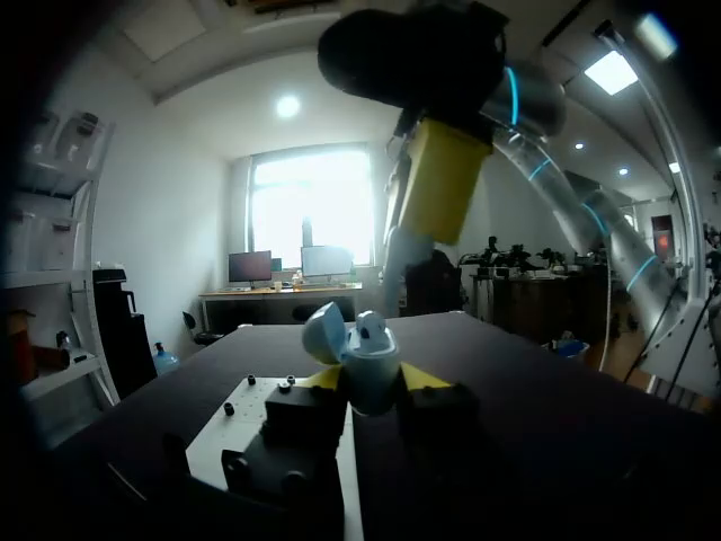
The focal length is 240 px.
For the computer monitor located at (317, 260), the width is 31.0cm.
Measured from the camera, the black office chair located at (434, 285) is 168.9cm away.
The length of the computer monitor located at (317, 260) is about 52.9cm.
